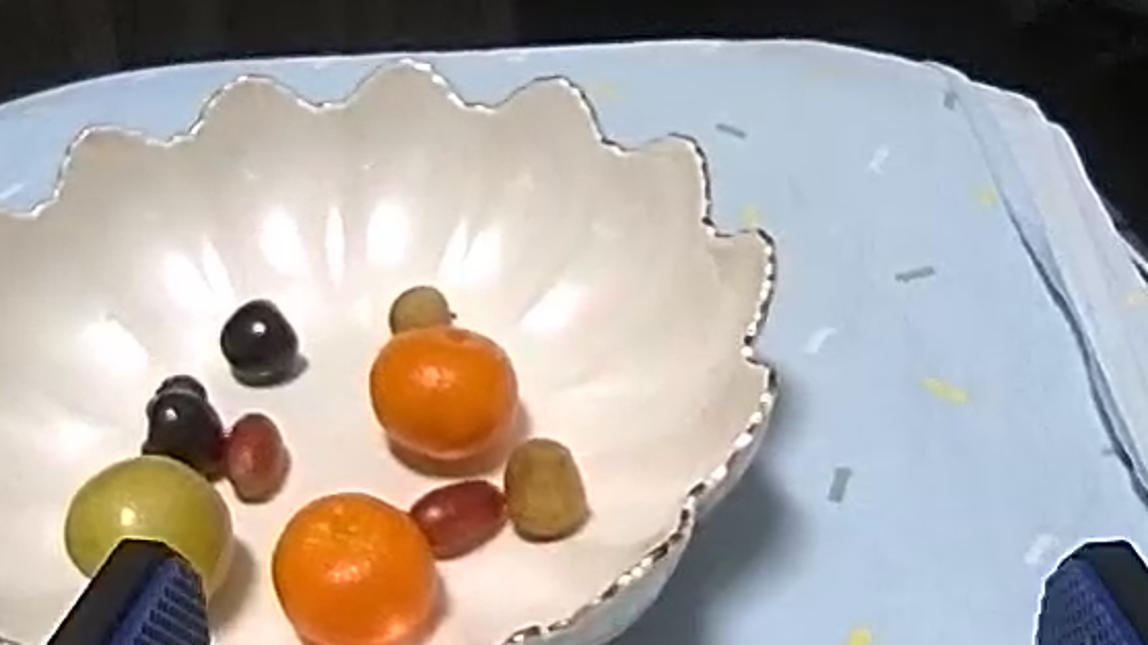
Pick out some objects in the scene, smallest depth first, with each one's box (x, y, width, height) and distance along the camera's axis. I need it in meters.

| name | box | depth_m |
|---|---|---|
| green round fruit | [64, 455, 167, 134] | 0.322 |
| orange tangerine | [369, 326, 148, 140] | 0.373 |
| dark purple grape | [142, 387, 85, 93] | 0.374 |
| dark purple grape | [221, 299, 80, 88] | 0.414 |

